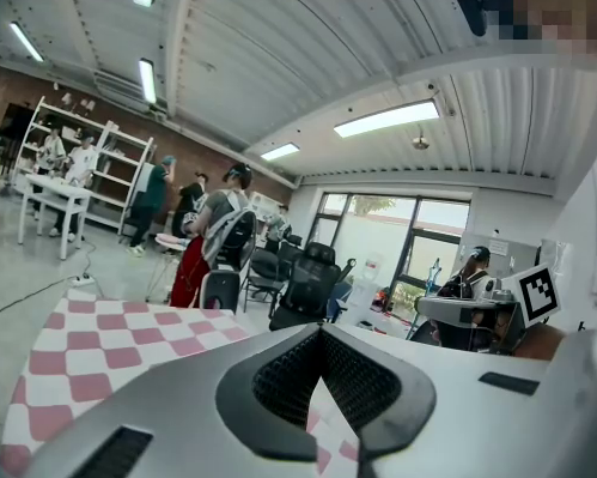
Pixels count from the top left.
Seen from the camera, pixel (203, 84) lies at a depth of 2.21 metres.
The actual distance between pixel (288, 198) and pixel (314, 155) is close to 1.77 metres.
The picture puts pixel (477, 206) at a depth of 1.82 metres.
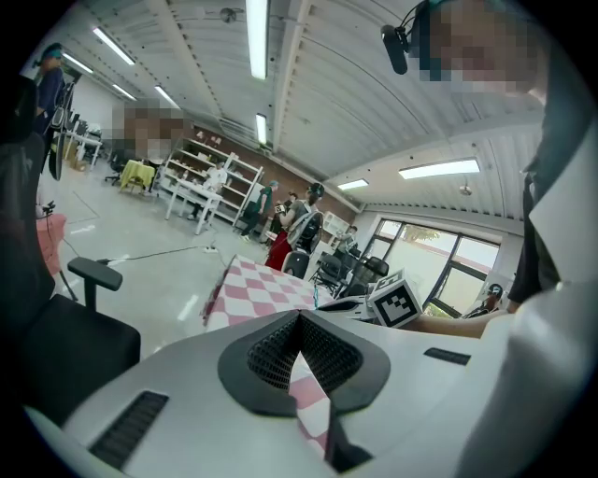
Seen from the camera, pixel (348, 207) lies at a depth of 5.00 metres.
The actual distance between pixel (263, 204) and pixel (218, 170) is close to 1.29 metres.
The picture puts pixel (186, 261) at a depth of 1.52 metres.
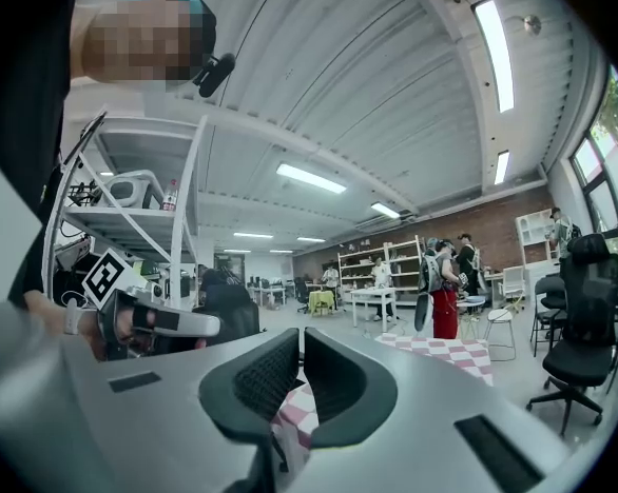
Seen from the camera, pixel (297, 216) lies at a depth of 4.37 metres.
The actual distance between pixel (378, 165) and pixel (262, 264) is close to 4.85 metres.
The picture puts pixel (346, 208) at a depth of 4.21 metres.
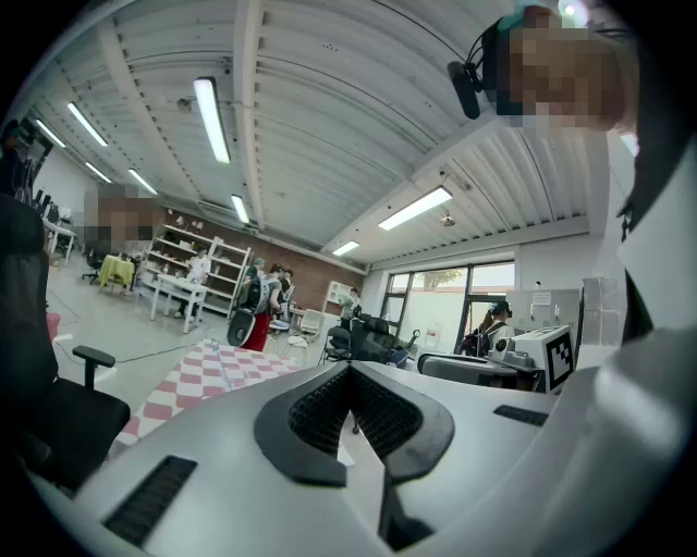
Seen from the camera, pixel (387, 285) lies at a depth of 4.91 metres.
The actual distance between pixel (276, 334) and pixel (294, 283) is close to 1.66 metres.
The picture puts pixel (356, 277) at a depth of 5.53 metres.
